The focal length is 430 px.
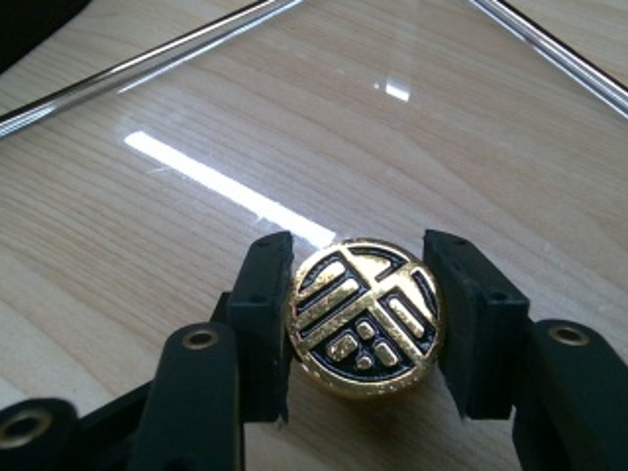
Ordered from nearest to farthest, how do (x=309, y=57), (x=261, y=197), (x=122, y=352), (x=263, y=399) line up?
(x=263, y=399) < (x=122, y=352) < (x=261, y=197) < (x=309, y=57)

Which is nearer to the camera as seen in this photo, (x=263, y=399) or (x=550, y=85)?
(x=263, y=399)

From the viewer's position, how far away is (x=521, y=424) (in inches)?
2.66

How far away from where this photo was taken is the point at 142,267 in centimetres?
12.2

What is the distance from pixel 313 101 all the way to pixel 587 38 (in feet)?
0.361

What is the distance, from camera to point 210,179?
0.135m

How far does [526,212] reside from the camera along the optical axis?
0.128 meters

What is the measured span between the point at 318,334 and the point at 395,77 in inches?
4.38

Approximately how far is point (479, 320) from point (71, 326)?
0.103m

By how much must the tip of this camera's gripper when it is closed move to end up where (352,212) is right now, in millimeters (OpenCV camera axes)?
(1, -13, 16)

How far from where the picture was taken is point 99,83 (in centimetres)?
15.5

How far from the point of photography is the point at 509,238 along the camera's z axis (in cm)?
12.4

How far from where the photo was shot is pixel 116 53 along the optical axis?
0.161 metres

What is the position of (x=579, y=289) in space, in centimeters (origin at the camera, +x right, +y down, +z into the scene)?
(7.4, 1.5, 11.7)

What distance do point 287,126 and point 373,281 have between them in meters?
0.081

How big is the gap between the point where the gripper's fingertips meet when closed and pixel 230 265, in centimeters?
3.6

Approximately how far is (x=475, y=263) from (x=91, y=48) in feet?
0.530

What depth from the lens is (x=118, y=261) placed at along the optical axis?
4.84 inches

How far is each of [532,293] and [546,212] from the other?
0.027 m

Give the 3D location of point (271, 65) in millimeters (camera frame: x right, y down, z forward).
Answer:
(-15, -62, 157)

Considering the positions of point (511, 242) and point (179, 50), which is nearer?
point (511, 242)

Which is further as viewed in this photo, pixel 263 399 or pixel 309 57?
pixel 309 57

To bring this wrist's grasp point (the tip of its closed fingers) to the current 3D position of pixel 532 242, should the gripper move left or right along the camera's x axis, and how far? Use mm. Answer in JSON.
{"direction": "right", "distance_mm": 53}

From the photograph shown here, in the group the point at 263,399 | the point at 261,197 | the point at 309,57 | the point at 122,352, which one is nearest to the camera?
the point at 263,399

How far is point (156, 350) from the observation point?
0.366 ft

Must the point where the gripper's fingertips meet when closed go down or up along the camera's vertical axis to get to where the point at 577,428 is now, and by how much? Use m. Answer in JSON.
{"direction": "down", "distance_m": 0.016}

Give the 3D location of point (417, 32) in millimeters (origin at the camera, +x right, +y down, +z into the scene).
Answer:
(40, -79, 164)
